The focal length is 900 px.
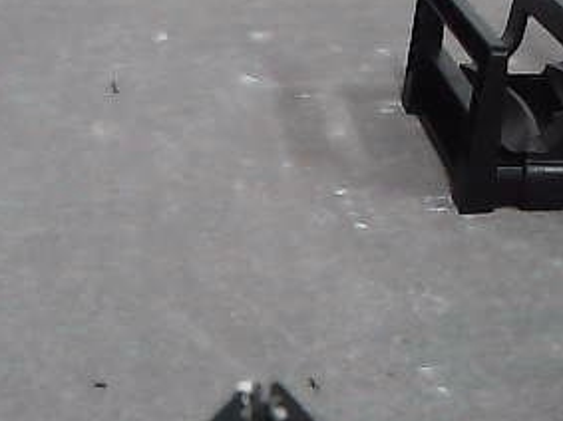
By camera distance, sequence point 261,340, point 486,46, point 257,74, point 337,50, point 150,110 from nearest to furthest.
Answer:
1. point 261,340
2. point 486,46
3. point 150,110
4. point 257,74
5. point 337,50

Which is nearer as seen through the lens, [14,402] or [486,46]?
[14,402]

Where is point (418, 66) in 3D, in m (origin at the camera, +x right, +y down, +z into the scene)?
(0.075, -0.079, 0.498)

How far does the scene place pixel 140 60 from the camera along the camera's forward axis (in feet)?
1.78

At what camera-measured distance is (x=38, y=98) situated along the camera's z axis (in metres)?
0.49

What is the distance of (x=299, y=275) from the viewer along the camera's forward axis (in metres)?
0.37

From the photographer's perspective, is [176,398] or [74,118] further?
[74,118]

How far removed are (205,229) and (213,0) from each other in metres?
0.30

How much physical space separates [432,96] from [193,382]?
0.24 metres

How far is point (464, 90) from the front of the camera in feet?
1.46

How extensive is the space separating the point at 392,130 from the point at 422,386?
0.20m

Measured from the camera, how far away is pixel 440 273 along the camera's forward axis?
0.38 metres

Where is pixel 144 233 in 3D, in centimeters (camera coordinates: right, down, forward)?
(-5.9, 1.0, 38.5)

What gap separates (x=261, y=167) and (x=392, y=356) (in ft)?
0.47

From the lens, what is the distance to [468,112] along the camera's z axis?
41.3 cm

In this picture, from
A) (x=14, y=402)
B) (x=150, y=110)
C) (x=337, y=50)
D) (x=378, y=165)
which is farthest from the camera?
(x=337, y=50)

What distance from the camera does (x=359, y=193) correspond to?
1.396 feet

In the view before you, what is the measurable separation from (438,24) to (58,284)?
0.24 meters

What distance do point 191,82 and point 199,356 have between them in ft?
0.78

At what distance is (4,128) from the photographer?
45.9cm

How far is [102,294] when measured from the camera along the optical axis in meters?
0.35

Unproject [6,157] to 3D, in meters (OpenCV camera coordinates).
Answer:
(-0.132, -0.025, 0.433)

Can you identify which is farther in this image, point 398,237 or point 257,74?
point 257,74
